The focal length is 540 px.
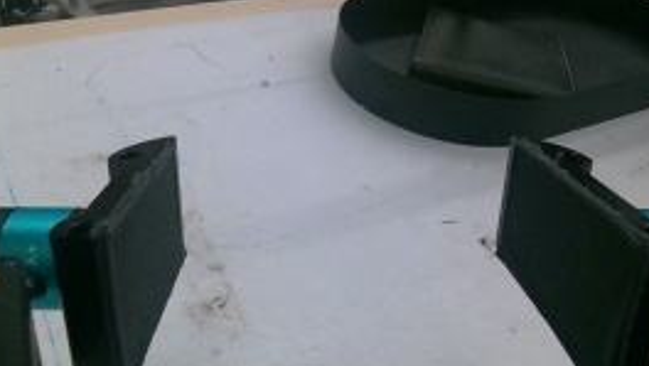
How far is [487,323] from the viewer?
8.03 inches

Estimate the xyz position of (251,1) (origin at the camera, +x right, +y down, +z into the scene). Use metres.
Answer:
(-0.057, -0.143, 0.413)

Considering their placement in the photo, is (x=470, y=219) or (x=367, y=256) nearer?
(x=367, y=256)

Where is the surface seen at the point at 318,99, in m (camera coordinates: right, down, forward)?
(-0.004, -0.049, 0.311)

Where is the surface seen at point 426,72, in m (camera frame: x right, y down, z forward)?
(0.061, -0.067, 0.323)

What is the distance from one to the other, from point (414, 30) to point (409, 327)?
10.35 inches

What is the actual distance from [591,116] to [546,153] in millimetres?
249

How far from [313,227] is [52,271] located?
159 mm

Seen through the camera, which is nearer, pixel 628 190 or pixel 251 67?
pixel 628 190

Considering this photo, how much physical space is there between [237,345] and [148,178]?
109 millimetres

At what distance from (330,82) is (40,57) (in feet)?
0.575

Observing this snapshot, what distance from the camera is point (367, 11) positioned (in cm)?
37.0

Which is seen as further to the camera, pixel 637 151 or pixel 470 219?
pixel 637 151

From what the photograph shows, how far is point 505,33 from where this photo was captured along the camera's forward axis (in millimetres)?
381

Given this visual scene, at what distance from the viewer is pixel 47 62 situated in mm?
304

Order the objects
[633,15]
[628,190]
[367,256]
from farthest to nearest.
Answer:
[633,15]
[628,190]
[367,256]

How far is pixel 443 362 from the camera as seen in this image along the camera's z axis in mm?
188

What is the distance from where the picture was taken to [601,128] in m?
0.326

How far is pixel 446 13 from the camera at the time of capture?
39.4cm

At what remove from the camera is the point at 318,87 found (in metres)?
0.323

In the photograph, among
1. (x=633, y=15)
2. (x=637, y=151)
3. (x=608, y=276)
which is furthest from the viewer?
(x=633, y=15)

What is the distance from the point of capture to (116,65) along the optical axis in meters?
0.313

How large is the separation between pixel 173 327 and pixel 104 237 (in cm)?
12.2
